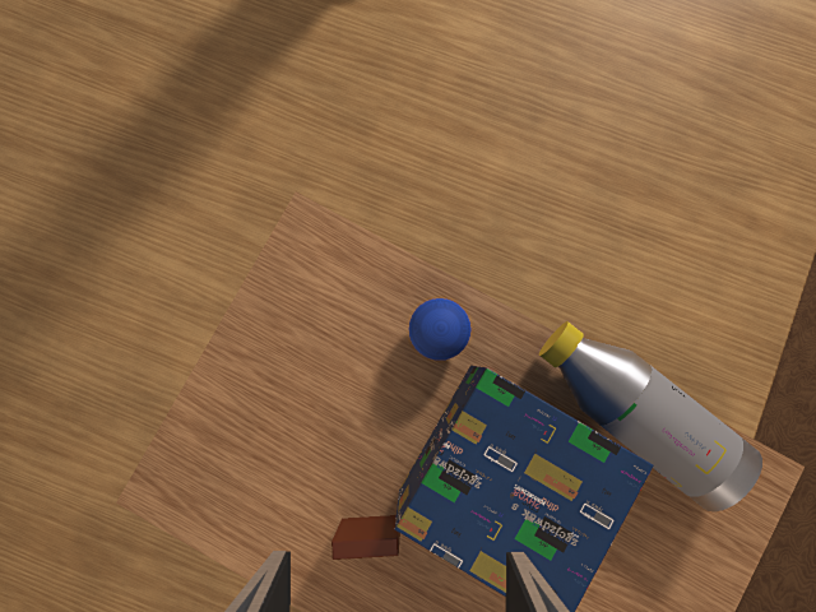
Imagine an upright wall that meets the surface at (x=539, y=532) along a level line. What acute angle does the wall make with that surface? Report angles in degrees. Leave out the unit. 90
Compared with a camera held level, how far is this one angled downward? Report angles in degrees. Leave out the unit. 85
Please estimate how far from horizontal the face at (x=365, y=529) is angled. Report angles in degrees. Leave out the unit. 90
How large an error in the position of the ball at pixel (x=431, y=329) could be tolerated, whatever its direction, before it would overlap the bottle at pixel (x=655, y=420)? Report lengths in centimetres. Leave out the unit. 4.9
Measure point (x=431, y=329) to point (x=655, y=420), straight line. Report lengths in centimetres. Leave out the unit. 15.1
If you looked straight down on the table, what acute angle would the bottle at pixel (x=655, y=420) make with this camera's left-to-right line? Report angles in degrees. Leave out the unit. 39
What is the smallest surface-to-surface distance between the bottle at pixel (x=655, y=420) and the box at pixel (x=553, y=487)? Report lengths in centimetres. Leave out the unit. 0.6
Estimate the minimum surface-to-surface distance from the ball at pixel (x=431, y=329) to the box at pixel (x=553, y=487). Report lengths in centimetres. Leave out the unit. 1.3
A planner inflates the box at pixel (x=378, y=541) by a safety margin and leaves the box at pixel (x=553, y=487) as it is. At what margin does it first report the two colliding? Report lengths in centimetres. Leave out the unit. 1.4
